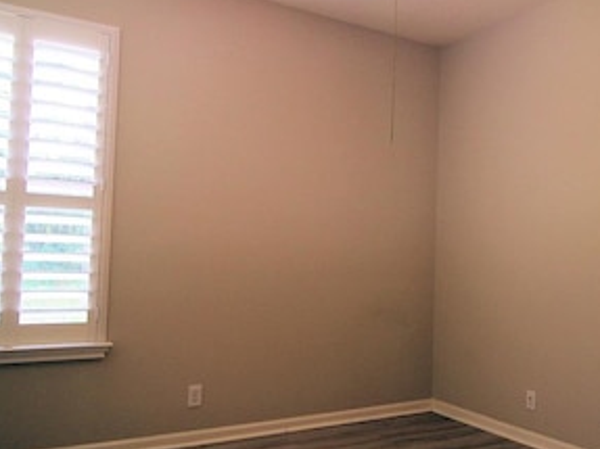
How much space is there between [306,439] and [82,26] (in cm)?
286

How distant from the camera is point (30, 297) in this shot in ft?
11.6

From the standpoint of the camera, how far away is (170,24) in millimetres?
3975

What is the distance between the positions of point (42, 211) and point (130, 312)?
75cm

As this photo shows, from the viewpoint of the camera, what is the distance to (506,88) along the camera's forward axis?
4.23 meters

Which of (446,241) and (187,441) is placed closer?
(187,441)

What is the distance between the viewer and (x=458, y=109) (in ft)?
15.4

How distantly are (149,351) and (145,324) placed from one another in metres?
0.17

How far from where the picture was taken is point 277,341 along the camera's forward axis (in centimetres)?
421

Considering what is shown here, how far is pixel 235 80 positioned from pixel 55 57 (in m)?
1.06

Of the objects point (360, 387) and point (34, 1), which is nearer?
point (34, 1)

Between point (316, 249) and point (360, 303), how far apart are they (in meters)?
0.55

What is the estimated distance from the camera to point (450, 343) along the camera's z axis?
4.62 metres

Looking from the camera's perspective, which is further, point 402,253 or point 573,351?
point 402,253

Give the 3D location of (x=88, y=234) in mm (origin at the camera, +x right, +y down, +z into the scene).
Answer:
(-1178, 62, 3692)

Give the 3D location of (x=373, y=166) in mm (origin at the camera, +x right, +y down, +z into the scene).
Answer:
(575, -443, 4609)

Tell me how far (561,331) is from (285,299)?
1838 mm

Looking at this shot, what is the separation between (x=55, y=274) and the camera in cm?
360

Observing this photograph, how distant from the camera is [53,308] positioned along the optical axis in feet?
11.7

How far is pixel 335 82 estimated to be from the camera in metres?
4.49

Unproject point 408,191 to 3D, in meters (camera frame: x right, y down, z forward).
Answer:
(0.88, -0.26, 4.75)
